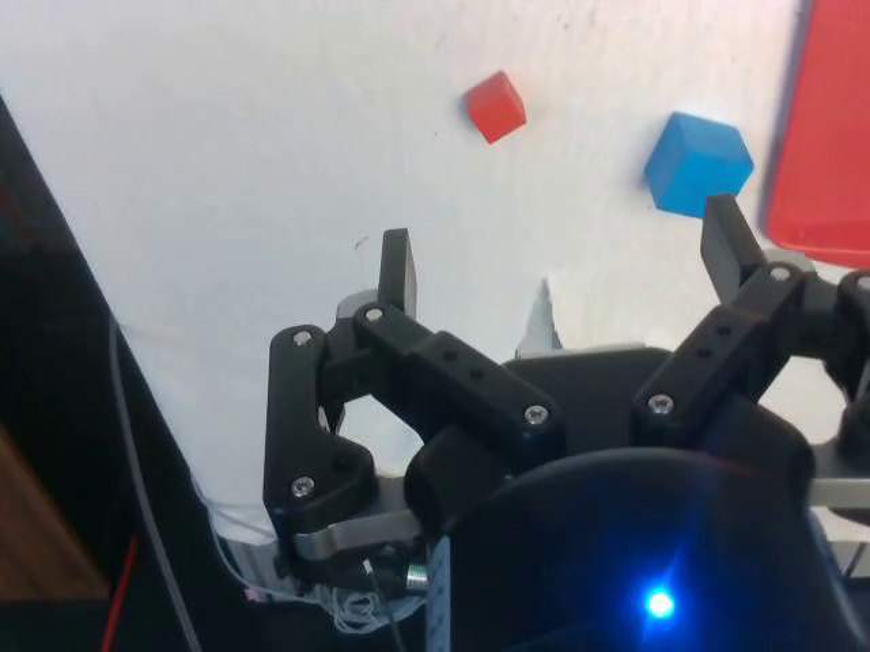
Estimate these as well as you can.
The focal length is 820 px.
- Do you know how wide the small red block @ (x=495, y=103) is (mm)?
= 36
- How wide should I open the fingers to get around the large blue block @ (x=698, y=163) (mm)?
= 73
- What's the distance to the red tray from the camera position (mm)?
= 585
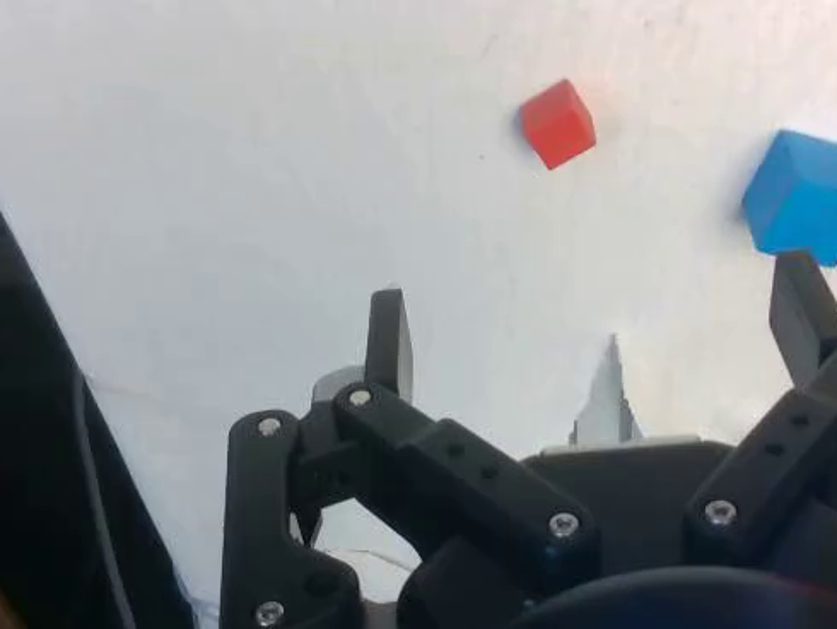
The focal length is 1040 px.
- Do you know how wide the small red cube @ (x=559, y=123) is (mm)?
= 37
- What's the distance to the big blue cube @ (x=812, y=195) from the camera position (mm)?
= 550
